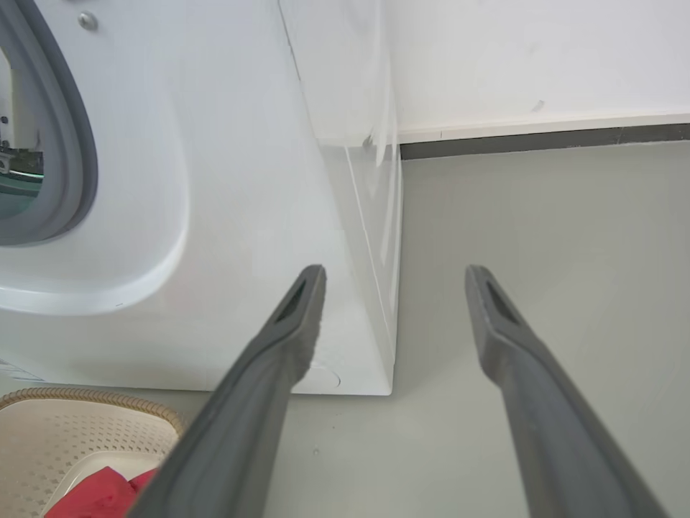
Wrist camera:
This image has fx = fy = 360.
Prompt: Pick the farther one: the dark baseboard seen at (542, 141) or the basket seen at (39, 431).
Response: The dark baseboard

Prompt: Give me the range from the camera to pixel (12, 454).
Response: About 0.448 m

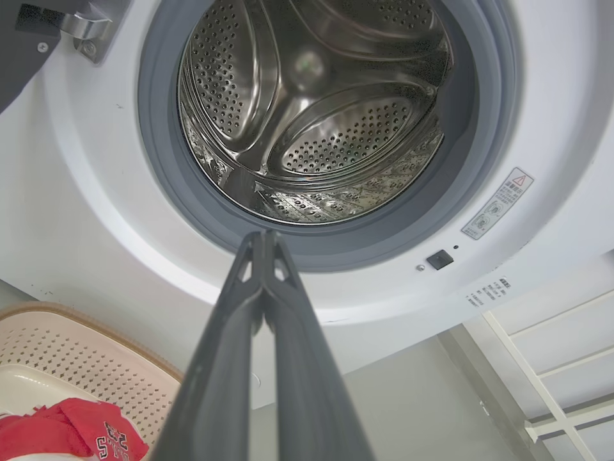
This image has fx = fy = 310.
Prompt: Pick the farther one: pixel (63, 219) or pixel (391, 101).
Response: Pixel (391, 101)

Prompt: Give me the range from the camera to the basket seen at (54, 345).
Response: About 0.374 m

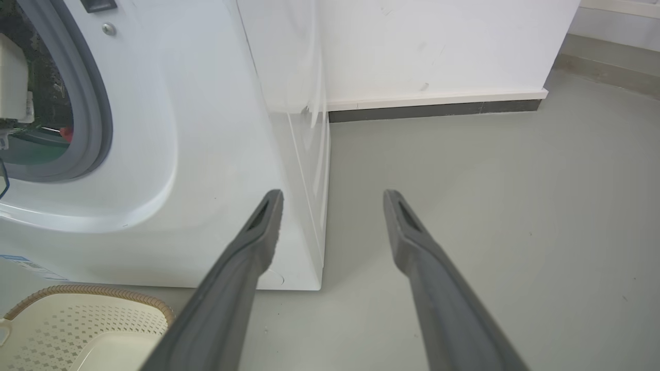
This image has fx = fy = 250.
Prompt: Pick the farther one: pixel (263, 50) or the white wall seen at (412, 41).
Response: The white wall seen at (412, 41)

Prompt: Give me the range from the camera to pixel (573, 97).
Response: About 0.834 m

